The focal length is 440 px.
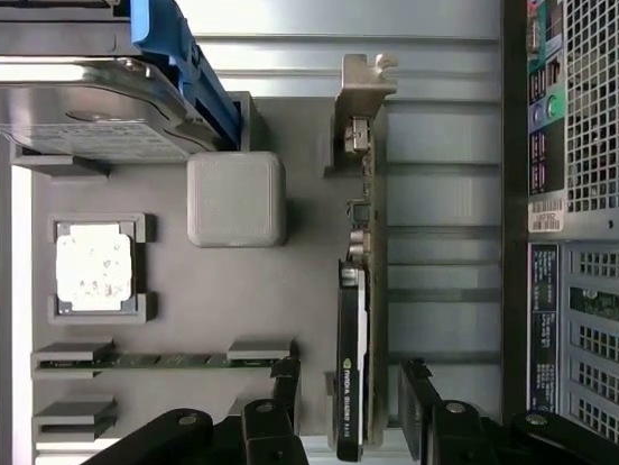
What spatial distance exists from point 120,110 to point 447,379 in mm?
235

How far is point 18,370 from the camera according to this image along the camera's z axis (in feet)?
0.928

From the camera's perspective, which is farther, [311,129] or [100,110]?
[311,129]

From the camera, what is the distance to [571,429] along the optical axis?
3.63 inches

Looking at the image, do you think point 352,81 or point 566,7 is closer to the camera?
point 352,81

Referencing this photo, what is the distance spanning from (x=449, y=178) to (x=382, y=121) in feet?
0.179

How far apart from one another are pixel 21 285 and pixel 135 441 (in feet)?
0.792

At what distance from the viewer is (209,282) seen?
27.4 cm

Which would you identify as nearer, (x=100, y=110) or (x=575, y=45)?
(x=100, y=110)

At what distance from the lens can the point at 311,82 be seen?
0.917 feet

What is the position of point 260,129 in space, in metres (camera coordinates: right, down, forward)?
(-0.029, -0.061, 0.263)

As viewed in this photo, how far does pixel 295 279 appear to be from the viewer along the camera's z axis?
27.4cm

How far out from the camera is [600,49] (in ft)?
0.634

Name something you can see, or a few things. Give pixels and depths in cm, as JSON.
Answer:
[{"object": "grey block", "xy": [234, 198], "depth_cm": 13.2}, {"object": "grey holder tray", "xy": [193, 301], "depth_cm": 27.4}, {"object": "processor chip", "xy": [95, 269], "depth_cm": 25.9}, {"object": "gpu", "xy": [361, 301], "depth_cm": 19.5}, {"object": "silver hard drive", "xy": [74, 93], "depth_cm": 14.1}]

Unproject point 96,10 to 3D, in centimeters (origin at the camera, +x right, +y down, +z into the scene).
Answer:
(-5.9, -6.2, 12.5)

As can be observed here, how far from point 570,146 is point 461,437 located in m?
0.184

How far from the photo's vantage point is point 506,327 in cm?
25.8

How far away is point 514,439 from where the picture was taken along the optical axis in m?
0.095
